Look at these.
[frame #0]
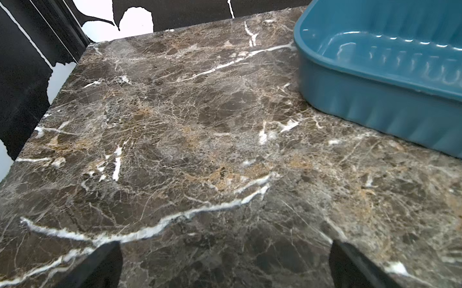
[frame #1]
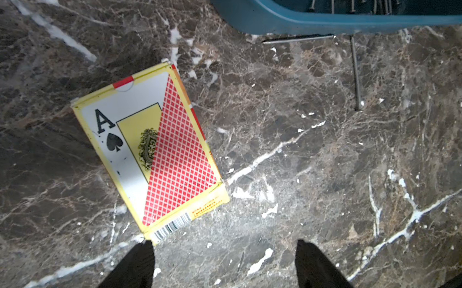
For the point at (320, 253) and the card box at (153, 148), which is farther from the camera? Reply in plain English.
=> Looks like the card box at (153, 148).
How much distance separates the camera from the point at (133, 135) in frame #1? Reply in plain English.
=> It's roughly 140 mm from the lens.
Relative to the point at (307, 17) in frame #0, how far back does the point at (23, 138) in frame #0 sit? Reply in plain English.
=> My estimate is 95 mm.
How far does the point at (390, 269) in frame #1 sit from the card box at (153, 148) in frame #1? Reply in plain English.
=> My estimate is 312 mm.
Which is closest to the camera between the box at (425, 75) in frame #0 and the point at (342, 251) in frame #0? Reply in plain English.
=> I'd say the point at (342, 251) in frame #0.
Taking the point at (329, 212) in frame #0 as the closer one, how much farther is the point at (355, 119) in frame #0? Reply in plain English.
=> Estimated 29 mm.
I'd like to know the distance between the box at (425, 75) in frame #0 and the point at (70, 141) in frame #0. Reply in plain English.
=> About 392 mm apart.
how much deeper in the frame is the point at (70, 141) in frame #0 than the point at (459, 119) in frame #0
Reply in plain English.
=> Depth difference is 100 mm.
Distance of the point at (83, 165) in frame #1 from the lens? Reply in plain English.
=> 149 mm from the camera.
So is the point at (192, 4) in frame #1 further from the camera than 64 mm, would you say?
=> Yes
